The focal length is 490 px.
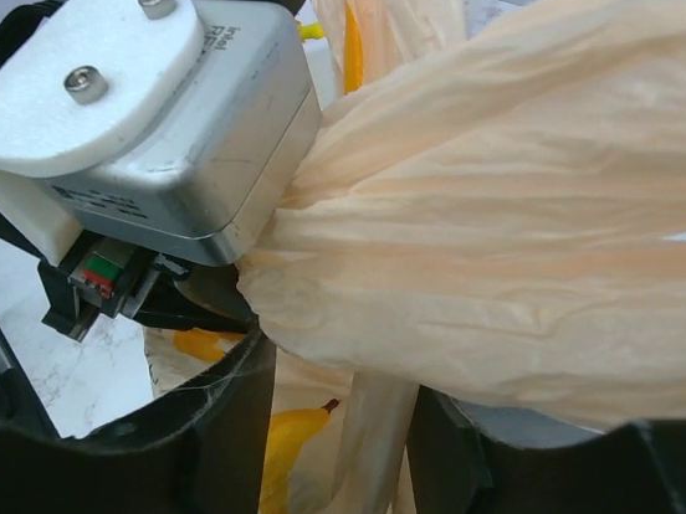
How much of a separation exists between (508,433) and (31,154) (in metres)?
0.080

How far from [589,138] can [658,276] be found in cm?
2.9

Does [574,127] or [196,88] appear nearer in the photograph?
[196,88]

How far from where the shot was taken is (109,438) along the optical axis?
0.067m

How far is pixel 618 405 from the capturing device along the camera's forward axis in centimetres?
8.8

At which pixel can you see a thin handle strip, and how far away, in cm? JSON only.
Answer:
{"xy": [374, 468], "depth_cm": 12.4}

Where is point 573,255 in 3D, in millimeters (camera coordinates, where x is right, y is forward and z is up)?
(45, 95, 0)

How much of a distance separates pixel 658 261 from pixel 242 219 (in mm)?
78

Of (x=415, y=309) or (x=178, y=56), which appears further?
(x=415, y=309)

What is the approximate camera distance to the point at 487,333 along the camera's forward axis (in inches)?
3.53

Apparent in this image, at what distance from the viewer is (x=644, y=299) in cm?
8.9

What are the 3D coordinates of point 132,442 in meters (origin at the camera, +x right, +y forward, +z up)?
(-0.029, 0.066, -0.026)

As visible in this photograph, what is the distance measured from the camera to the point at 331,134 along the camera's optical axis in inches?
3.97

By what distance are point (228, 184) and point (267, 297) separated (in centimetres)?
3.5

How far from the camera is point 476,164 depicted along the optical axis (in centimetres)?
9.6

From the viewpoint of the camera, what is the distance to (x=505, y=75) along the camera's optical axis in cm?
9.9

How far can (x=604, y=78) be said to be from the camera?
9.7cm
